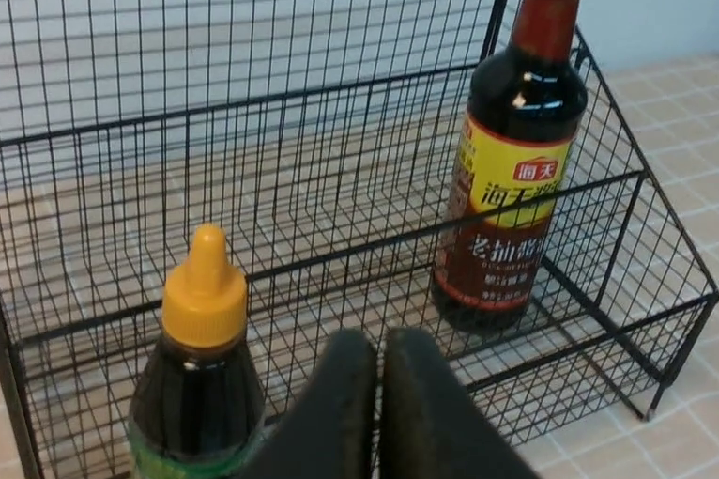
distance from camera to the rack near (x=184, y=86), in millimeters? Approximately 643 millimeters.
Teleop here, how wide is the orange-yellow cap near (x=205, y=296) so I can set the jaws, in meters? 0.030 meters or so.
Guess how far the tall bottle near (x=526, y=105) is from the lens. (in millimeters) About 424 millimeters.
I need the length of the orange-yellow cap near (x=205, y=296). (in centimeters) Roughly 4.8 centimeters at its longest.
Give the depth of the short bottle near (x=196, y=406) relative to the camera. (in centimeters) Somewhere near 32.9 centimeters.
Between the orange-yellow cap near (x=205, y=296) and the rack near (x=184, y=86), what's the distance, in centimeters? It comes to 36.1 centimeters.
